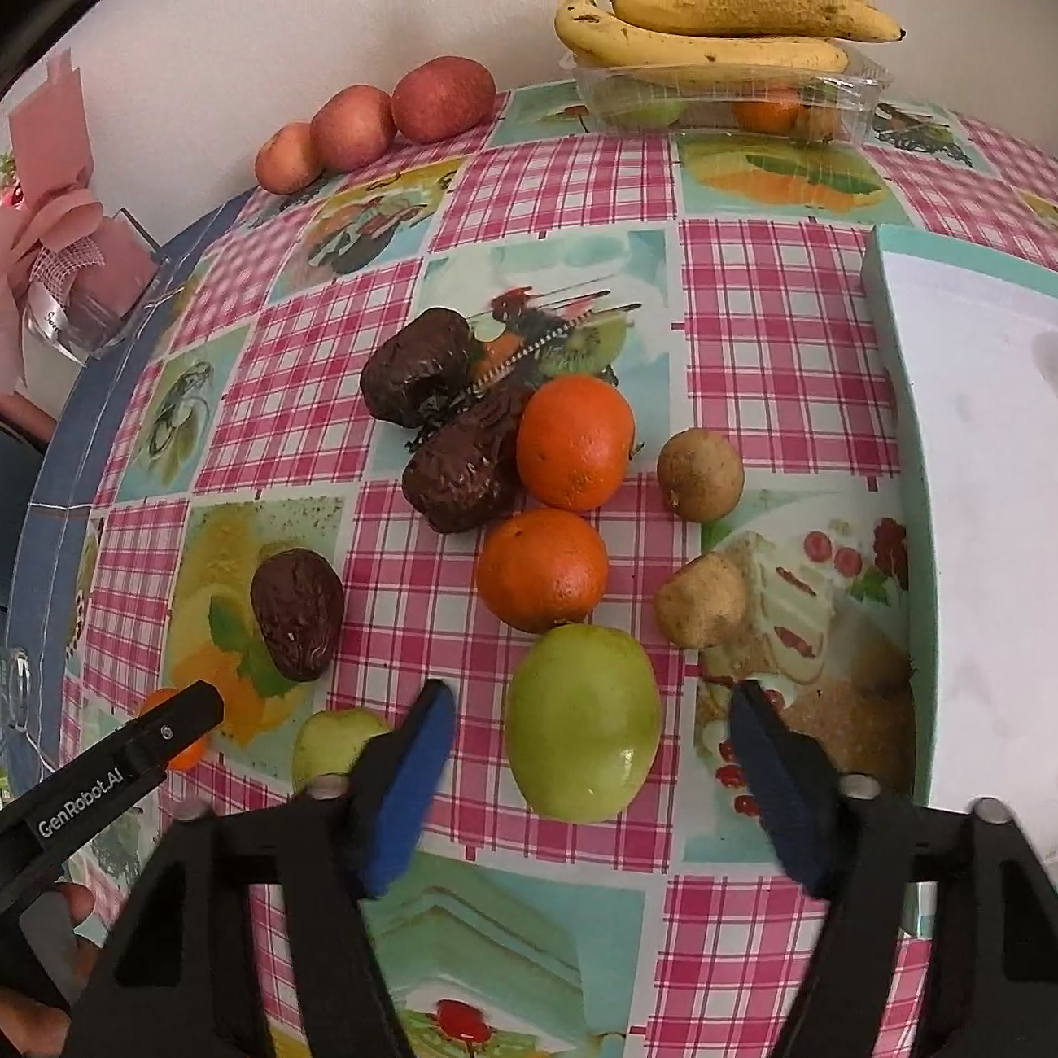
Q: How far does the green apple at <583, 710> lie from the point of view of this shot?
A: ~4.2 in
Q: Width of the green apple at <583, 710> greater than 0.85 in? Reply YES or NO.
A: YES
